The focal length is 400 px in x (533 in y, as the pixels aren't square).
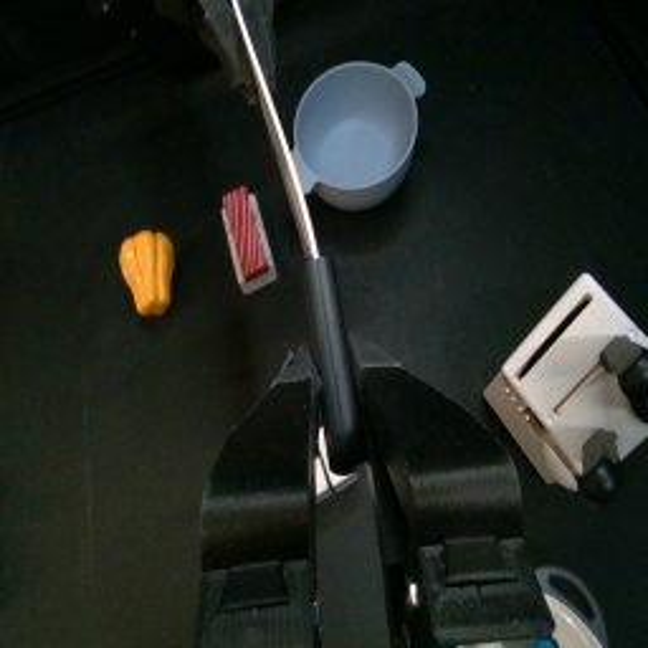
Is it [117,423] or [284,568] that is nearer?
[284,568]

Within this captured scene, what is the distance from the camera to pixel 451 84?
51.5cm

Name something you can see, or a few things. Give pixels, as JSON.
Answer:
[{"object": "handle", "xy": [325, 317]}]

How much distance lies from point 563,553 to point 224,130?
0.533 metres

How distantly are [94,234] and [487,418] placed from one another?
0.509 m

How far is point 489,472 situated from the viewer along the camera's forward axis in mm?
73

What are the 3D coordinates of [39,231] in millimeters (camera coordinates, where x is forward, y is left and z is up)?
(541, 391, 97)

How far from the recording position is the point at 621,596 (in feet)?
1.049

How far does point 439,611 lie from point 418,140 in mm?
487

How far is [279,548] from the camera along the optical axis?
70mm

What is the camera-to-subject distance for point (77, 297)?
1.628ft

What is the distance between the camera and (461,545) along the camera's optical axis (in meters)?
0.070

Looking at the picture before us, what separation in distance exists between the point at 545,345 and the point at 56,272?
0.560m

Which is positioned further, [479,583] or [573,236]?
[573,236]

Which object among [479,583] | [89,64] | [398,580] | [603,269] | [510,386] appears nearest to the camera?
[479,583]

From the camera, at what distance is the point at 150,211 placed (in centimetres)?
52.2

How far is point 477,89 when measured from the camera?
507 mm

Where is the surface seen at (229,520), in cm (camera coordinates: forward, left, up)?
(7.1, 1.7, -2.6)
